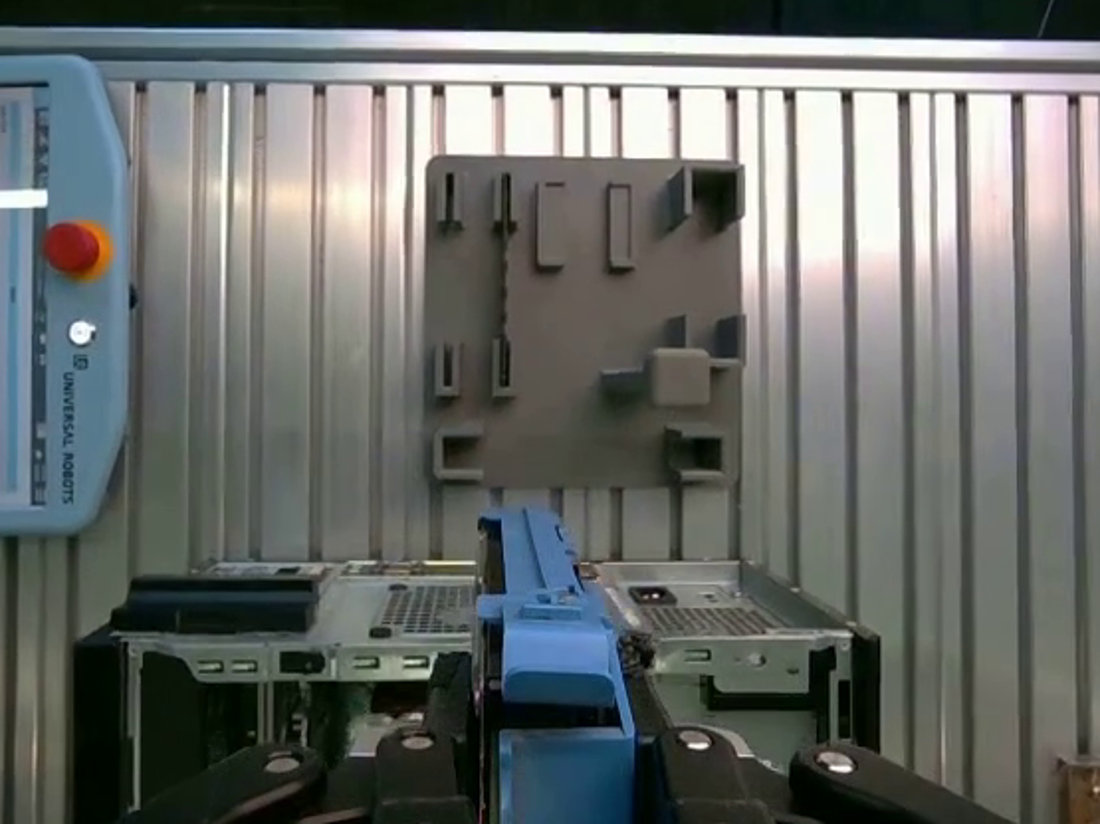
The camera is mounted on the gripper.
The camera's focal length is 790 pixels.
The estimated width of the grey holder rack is 7.8 inches.
